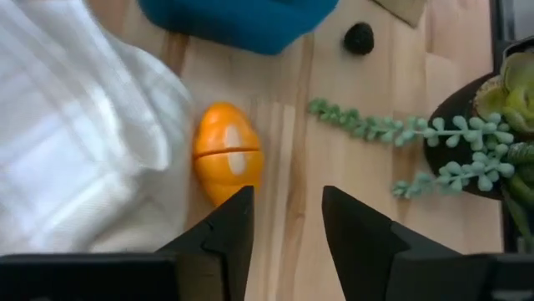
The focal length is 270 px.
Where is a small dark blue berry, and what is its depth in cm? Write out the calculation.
Pixel: (359, 41)
Edges: (358, 22), (358, 54)
Size in pixels = 54 - 22 = 32 px
True size ≈ 2.5 cm
Distance = focal length * true size / size in pixels = 270 * 2.5 / 32 = 21.1 cm
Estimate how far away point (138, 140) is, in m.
0.13
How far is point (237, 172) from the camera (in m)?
0.16
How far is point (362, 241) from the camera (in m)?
0.07
